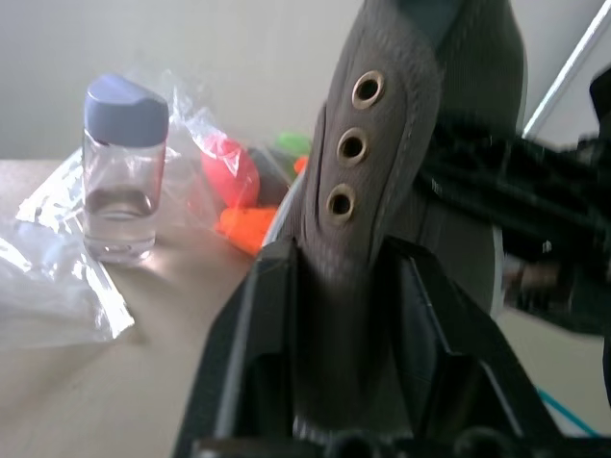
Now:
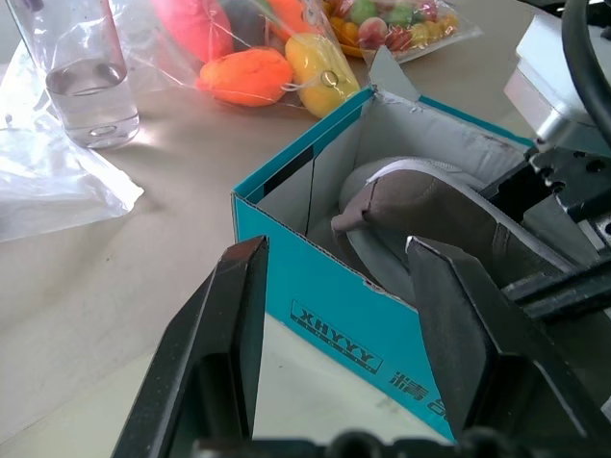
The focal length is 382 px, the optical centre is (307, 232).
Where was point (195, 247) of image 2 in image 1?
[166, 394]
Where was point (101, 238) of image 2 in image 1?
[76, 359]
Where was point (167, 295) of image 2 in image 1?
[121, 445]
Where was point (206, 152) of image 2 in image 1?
[205, 291]
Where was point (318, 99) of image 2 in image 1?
hidden
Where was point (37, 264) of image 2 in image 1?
[0, 374]
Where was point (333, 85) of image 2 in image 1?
hidden
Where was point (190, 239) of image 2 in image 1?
[163, 383]
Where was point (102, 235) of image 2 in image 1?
[78, 356]
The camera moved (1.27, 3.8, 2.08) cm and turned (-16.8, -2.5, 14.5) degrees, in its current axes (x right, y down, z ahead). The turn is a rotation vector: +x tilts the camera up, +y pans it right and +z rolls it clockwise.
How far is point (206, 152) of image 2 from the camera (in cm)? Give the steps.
In image 1: (205, 291)
Lens distortion: small
Without the rotation = (205, 291) rotated by (16.8, 2.5, -14.5) degrees = (227, 201)
Shift in y = 201 − 152 = 49 px
Pixels from centre = 201 − 232 = -31 px
Depth = (focal length × move down − pixels from centre × move ahead) / shift = (382 × 3.8 − (-31) × 2.08) / 49 = (1451.6 − (-64.48)) / 49 = 1516.08 / 49 = 30.9 cm
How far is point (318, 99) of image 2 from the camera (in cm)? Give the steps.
In image 1: hidden, so can't triangulate
Depth ≈ 31.9 cm
